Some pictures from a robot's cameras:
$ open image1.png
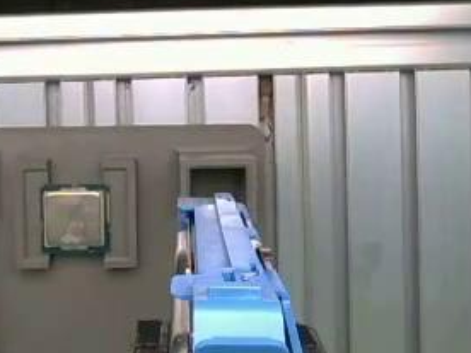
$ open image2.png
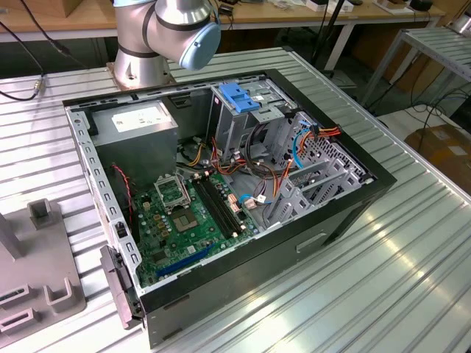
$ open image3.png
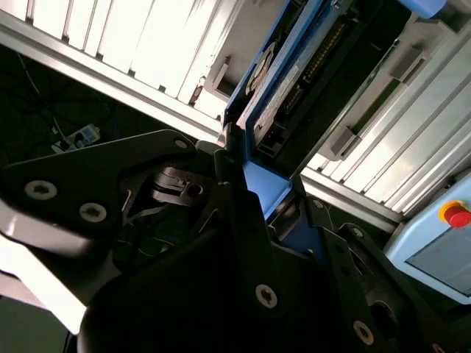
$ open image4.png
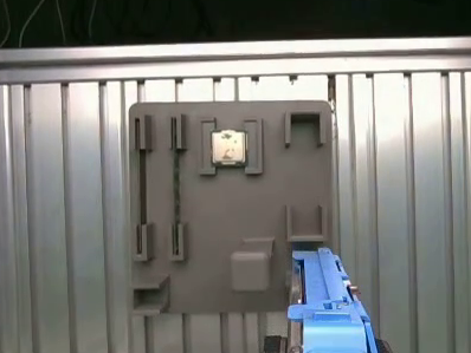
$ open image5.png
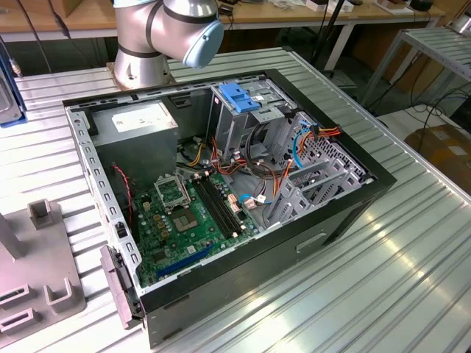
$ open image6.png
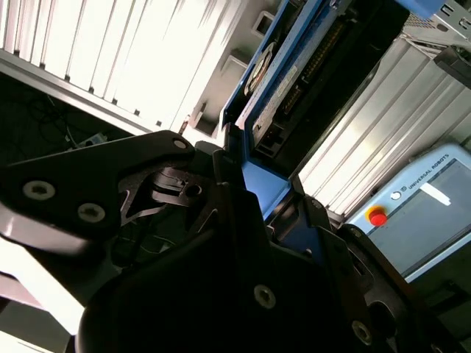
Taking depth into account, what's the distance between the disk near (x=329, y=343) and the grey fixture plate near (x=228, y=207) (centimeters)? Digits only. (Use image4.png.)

36.7

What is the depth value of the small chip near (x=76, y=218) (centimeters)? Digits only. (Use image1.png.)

35.8

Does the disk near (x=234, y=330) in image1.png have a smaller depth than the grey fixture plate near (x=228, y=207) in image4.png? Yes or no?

yes

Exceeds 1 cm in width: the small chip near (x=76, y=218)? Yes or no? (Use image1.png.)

yes

